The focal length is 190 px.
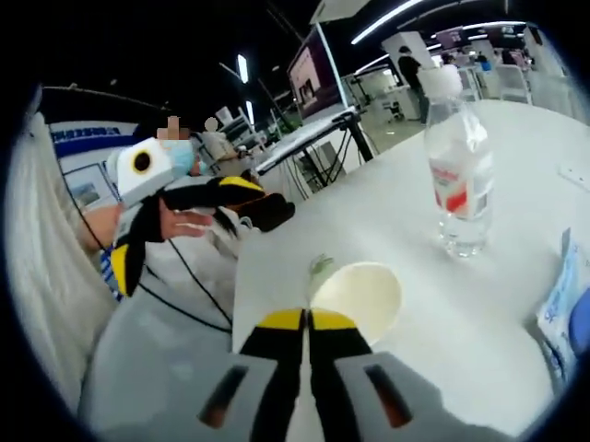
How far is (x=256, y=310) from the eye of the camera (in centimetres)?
25.7

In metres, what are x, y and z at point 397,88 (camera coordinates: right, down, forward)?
(1.903, -2.737, 2.854)

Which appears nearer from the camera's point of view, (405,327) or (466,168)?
(466,168)

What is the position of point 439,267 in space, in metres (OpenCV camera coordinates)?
(0.142, 0.045, 0.162)

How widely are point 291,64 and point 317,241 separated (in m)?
0.631

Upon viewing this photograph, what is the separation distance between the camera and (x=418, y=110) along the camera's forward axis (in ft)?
8.996

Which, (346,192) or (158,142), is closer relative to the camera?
(158,142)

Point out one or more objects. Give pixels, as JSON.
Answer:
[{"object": "cup", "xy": [358, 296]}]

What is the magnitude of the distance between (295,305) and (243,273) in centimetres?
16.4

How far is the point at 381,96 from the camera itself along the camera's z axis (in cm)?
356.9

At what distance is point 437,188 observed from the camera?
133mm

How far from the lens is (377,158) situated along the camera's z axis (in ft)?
1.535

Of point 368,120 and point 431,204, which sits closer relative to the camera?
point 431,204

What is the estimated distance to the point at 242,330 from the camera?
0.771 ft

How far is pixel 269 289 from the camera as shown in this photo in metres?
0.282

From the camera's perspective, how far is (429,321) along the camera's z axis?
128 millimetres

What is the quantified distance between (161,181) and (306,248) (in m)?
0.240

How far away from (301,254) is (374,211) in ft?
0.454
